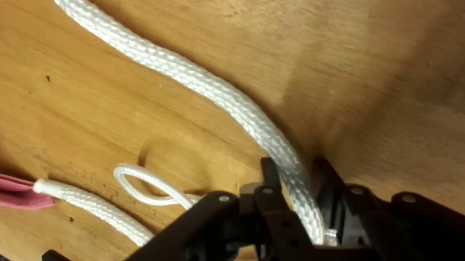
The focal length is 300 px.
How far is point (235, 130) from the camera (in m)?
0.18
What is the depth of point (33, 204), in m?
0.28
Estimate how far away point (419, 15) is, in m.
0.13
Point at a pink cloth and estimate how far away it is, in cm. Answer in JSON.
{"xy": [7, 190], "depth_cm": 29.0}
